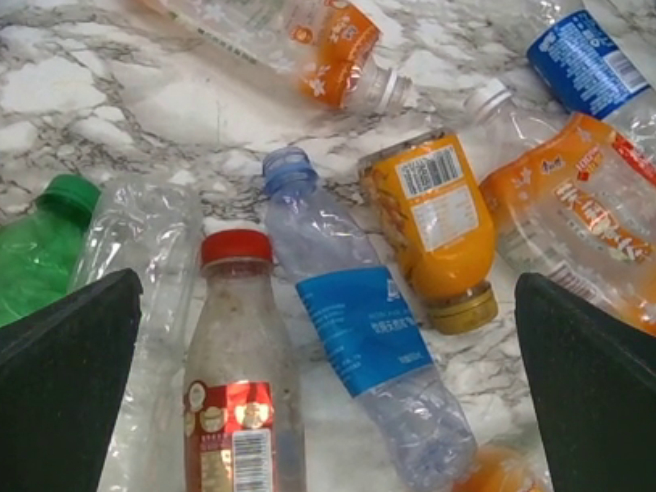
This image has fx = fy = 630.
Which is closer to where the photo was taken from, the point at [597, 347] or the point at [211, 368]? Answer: The point at [597, 347] is closer.
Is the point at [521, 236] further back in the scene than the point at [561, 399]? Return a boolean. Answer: True
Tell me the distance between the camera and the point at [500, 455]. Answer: It's roughly 329mm from the lens.
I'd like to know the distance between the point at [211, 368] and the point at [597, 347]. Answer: Approximately 243mm.
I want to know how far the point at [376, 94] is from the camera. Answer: I'd say 394mm.
